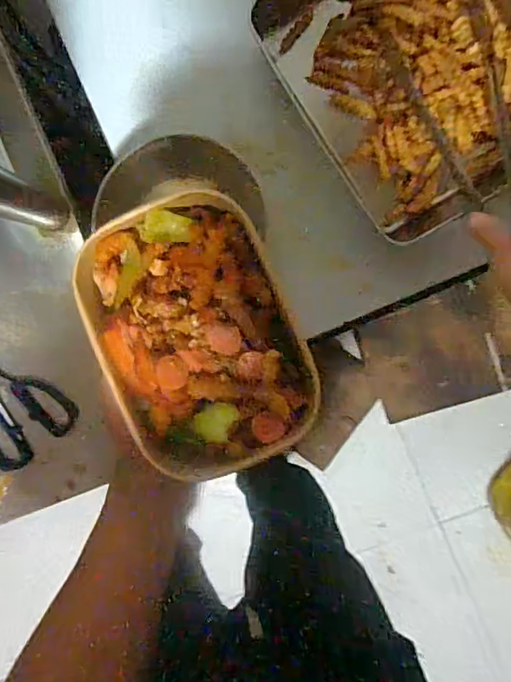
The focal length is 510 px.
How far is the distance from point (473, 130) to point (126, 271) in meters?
0.454

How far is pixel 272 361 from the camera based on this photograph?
0.324 m

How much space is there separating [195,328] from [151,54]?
0.423 meters

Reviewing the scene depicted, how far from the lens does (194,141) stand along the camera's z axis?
20.61 inches

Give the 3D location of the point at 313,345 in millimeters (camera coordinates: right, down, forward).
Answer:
(56, -1, 585)

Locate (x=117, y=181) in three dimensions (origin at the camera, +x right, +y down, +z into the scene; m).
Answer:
(-0.152, -0.174, 0.521)

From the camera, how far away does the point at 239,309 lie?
32.0cm

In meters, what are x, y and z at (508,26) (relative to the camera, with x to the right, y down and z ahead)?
(0.259, -0.340, 0.572)

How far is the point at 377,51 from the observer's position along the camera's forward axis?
567 millimetres

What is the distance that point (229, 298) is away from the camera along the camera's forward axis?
31.9 cm

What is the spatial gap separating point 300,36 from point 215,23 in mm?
106

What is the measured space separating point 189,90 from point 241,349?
0.398m

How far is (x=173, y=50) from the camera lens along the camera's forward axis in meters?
0.571

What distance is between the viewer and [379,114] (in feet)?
1.917

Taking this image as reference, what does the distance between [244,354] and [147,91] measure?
41.2 centimetres

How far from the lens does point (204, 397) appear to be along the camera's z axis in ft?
1.054

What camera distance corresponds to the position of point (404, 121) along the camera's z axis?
579 millimetres
